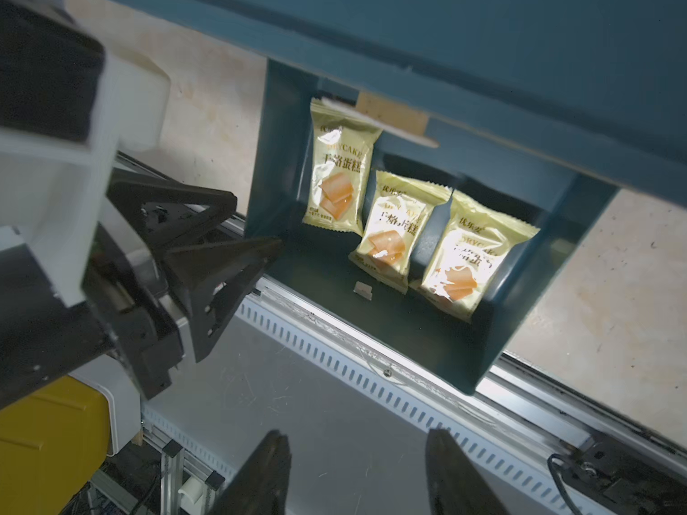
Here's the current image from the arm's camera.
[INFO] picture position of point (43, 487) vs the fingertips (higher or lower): lower
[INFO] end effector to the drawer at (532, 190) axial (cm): 13.5
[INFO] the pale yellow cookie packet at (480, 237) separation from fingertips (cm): 14.5
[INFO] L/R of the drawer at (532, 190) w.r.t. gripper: right
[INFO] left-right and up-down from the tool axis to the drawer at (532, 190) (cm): right: 10.7; up: 3.4
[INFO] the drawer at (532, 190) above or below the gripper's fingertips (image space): above
